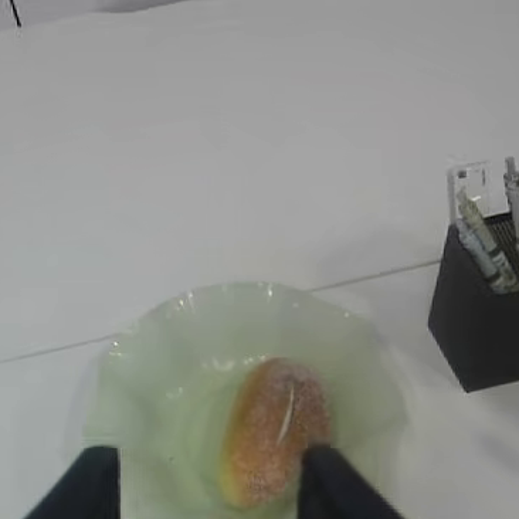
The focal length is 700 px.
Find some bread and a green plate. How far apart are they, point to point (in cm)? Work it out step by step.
Bread: pixel (277, 419), depth: about 45.7 cm
Green plate: pixel (170, 373), depth: about 54.7 cm
Gap in the image plane: about 7.6 cm
Depth gap = 54.7 - 45.7 = 9.0 cm
Straight-line distance = sqrt(gap in the image plane^2 + depth gap^2) = sqrt(7.6^2 + 9.0^2) = 11.8 cm
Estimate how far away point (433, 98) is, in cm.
78.4
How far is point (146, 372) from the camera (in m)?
0.54
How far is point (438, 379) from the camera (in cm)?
54.1
